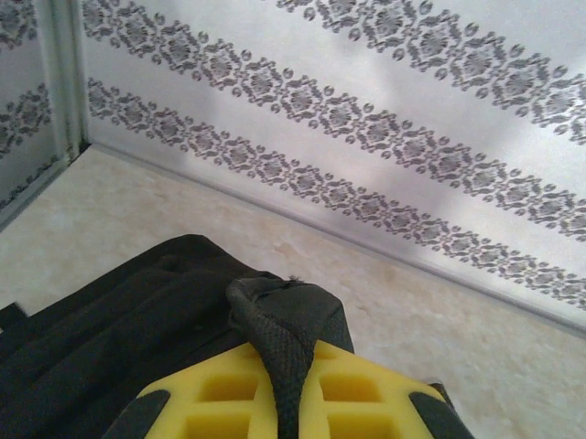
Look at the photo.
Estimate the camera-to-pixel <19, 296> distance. 415 mm.
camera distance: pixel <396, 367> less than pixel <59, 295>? No.
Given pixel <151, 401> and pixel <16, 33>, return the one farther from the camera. Pixel <16, 33>.
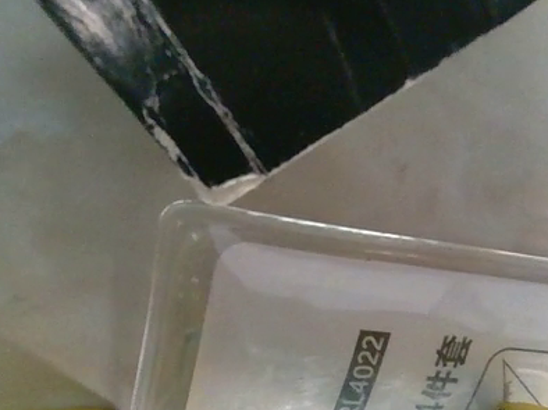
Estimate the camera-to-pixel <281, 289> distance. 77 mm.
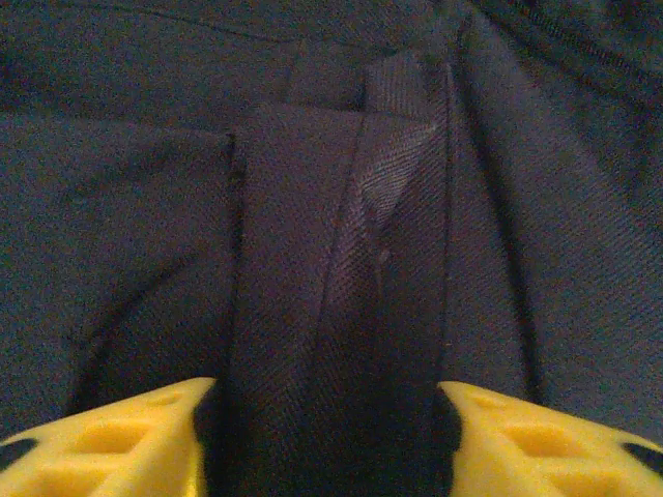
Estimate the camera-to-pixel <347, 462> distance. 84 mm.
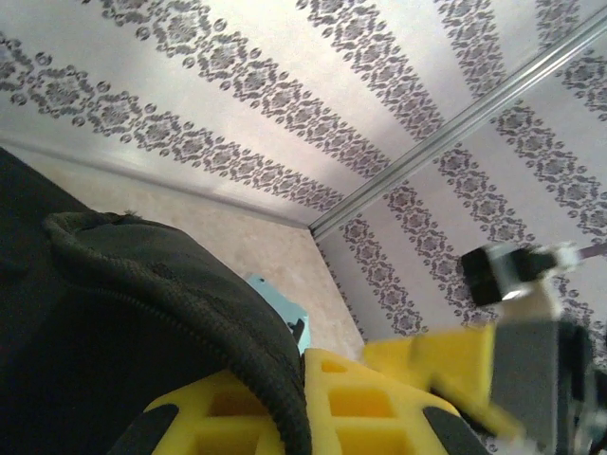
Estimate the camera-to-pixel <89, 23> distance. 348 mm.
